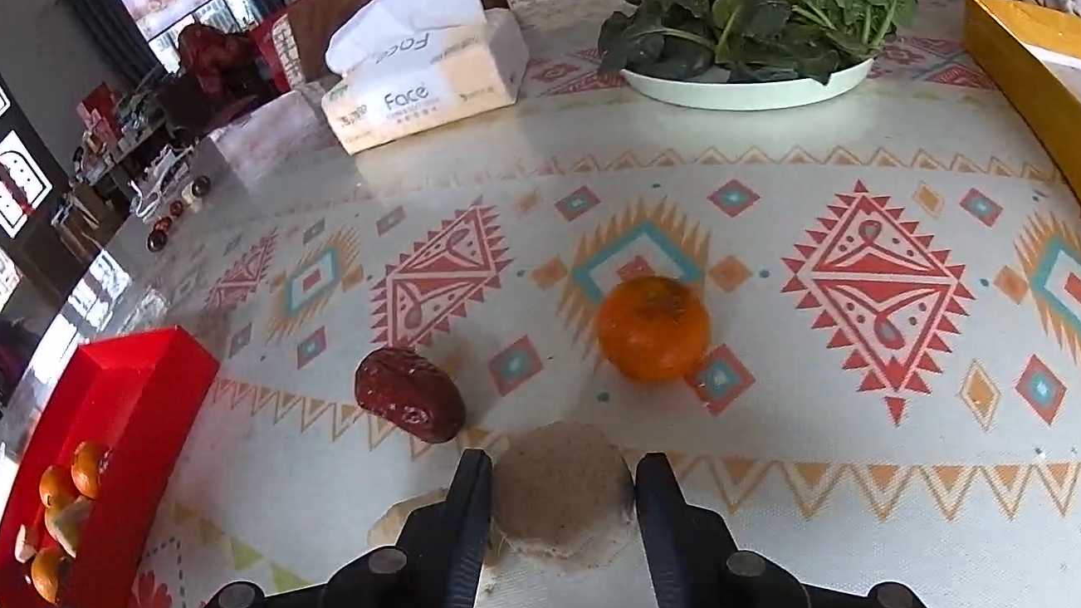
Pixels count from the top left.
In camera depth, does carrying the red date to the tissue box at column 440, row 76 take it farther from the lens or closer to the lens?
farther
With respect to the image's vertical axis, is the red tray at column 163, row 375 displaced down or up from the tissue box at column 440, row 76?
down
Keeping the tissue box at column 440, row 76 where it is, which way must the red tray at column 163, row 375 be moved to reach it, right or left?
right
